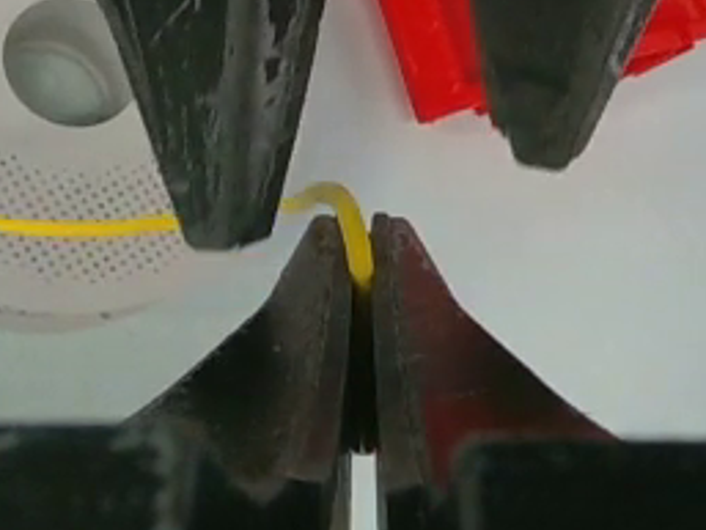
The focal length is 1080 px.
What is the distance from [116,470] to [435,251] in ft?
1.723

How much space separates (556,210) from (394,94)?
114 millimetres

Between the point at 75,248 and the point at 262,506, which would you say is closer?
the point at 262,506

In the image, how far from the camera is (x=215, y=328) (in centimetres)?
49.8

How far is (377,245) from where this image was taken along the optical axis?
0.130 meters

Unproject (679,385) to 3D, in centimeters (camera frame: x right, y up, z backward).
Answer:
(18.4, -6.7, -61.4)

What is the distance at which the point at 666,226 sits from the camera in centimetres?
63.2

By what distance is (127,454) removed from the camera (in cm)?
3.6

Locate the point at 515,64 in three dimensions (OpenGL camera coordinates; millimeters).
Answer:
(22, 28, -146)

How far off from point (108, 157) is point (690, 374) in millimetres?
363

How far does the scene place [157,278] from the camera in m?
0.423

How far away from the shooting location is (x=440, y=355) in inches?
3.75

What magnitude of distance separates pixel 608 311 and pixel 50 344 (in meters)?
0.302

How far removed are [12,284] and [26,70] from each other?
10.0cm

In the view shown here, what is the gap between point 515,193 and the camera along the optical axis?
588 mm

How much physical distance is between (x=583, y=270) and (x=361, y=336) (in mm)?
508

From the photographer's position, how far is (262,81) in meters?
0.108

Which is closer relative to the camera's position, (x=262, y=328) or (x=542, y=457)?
(x=542, y=457)

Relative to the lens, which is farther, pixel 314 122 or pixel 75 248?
pixel 314 122

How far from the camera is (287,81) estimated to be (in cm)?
11.0

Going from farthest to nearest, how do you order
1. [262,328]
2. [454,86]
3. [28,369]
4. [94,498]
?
[454,86] → [28,369] → [262,328] → [94,498]

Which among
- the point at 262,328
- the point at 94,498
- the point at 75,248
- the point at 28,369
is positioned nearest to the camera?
the point at 94,498

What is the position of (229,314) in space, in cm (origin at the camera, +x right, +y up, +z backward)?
(-5.7, -2.2, -50.2)
